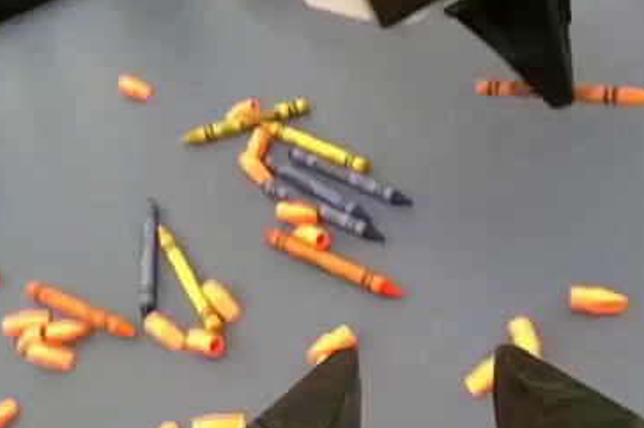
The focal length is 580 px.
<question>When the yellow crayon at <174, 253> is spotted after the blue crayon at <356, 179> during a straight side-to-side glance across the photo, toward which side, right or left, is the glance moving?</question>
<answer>left</answer>
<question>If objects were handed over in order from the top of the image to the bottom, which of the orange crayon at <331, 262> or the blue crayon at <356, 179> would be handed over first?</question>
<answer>the blue crayon</answer>
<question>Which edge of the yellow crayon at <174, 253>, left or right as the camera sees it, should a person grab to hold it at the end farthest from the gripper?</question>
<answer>left</answer>
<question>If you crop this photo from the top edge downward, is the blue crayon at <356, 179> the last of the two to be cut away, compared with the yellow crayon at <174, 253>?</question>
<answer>no</answer>
